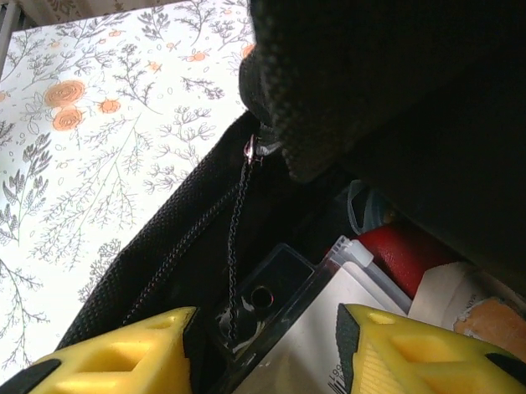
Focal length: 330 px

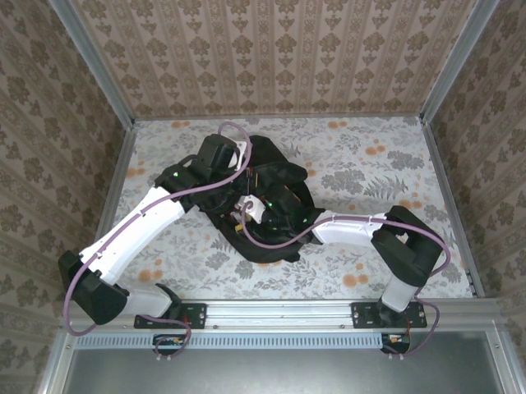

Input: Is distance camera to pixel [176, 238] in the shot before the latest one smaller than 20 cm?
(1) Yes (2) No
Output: (1) Yes
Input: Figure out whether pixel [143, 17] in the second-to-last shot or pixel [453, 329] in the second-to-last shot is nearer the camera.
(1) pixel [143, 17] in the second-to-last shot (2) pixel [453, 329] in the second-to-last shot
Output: (2) pixel [453, 329] in the second-to-last shot
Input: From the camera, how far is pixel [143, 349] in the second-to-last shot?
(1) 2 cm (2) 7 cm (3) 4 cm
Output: (2) 7 cm
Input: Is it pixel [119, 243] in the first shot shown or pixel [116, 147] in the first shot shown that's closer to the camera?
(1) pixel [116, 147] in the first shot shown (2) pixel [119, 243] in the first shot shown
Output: (2) pixel [119, 243] in the first shot shown
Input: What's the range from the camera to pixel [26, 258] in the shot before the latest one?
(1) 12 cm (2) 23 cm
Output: (2) 23 cm
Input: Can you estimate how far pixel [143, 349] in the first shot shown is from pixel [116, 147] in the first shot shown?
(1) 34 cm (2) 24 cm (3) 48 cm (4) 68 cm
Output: (2) 24 cm
